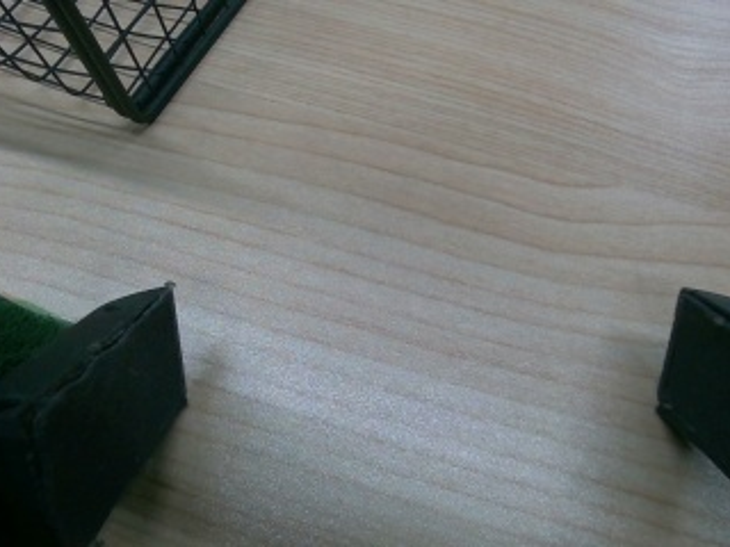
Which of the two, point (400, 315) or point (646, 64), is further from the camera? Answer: point (646, 64)
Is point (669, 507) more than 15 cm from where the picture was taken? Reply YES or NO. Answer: NO.
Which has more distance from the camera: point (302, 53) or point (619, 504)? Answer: point (302, 53)
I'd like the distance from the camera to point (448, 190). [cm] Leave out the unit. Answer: 11.7
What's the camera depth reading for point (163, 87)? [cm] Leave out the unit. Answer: 13.2
